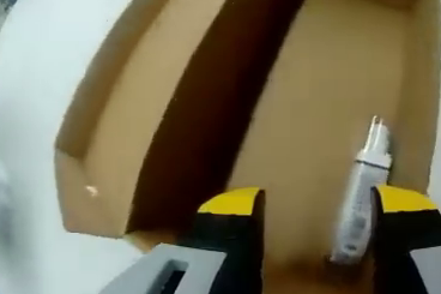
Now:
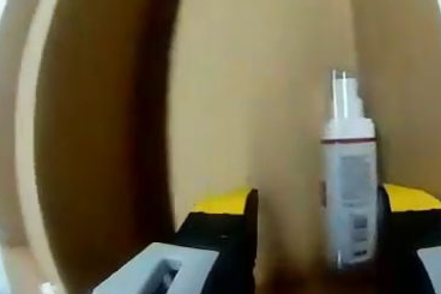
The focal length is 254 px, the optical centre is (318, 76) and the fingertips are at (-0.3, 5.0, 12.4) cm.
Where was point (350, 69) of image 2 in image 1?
[388, 119]
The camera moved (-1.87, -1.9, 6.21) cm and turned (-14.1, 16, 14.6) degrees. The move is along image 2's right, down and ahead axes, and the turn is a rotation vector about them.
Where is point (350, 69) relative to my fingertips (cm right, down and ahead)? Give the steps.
Match in image 1: (388, 119)
Lens distortion: too large to triangulate
Depth ~ 16.8 cm
Right of the camera = (x - centre x) * depth / focal length = (350 - 318) * 16.8 / 254 = 2.1 cm
Down from the camera = (y - centre y) * depth / focal length = (69 - 76) * 16.8 / 254 = -0.5 cm
From the fingertips = (right, down, depth) - fingertips = (2.1, -0.5, 16.8) - (-0.3, 5.0, 12.4) = (2.4, -5.5, 4.4) cm
Between the fingers? no
